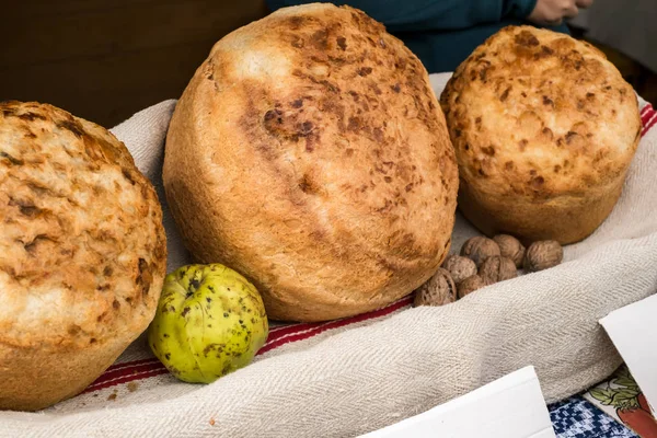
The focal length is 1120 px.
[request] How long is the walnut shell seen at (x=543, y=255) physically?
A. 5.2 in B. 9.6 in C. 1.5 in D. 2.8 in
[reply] C. 1.5 in
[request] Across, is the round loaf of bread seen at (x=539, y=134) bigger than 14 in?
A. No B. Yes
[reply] A. No
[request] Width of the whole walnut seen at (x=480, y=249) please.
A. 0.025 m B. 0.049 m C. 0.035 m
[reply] C. 0.035 m
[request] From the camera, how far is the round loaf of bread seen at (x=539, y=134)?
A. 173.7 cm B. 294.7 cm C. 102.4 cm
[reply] C. 102.4 cm
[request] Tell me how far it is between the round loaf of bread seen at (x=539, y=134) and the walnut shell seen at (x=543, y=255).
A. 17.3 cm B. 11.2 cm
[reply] B. 11.2 cm
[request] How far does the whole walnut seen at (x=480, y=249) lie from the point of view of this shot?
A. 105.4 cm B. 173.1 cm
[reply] A. 105.4 cm
